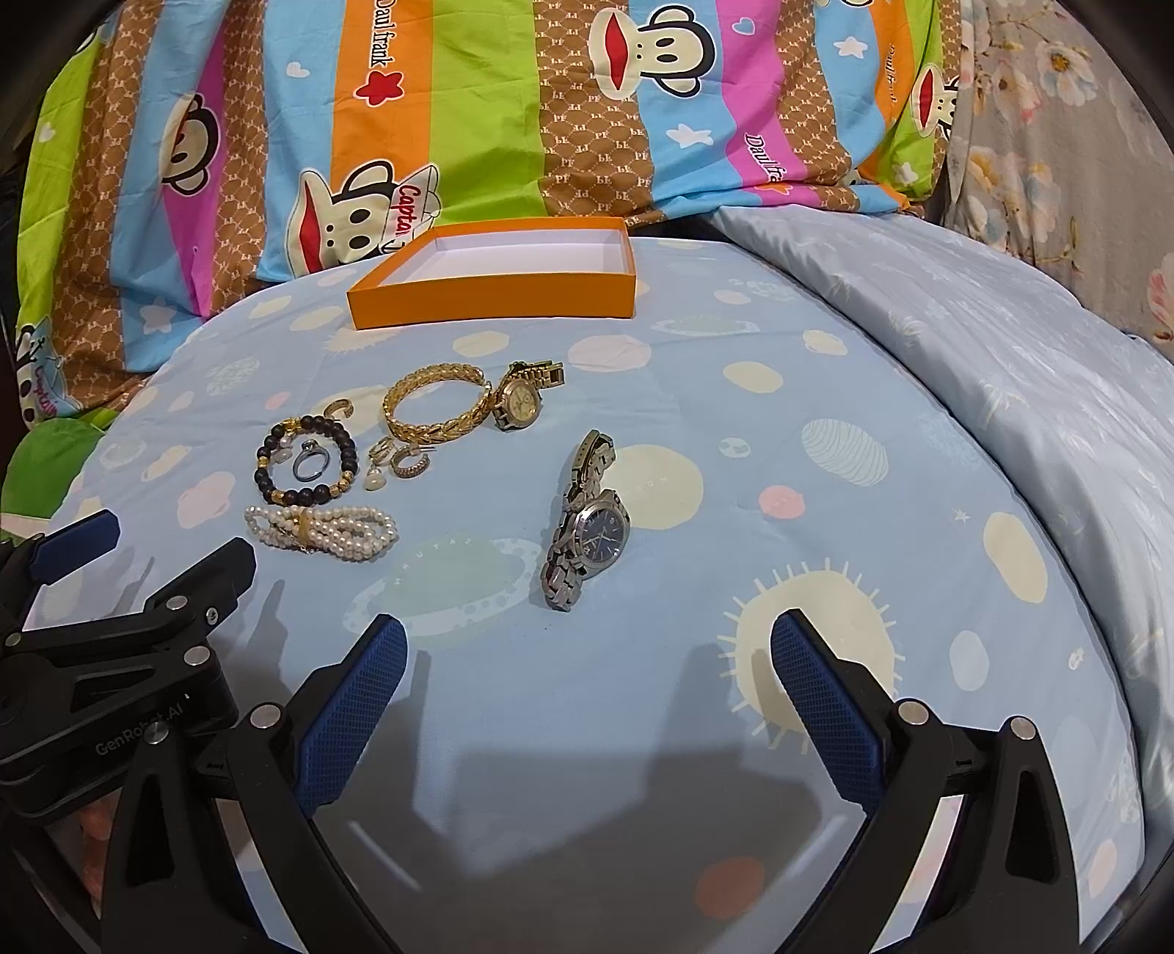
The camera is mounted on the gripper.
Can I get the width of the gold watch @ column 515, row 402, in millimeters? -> Close to 23 mm.
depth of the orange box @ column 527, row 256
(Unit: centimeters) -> Approximately 39.7 cm.
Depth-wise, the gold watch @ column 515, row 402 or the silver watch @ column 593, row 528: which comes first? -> That's the silver watch.
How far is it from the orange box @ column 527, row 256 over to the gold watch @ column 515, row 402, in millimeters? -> That's roughly 273 mm.
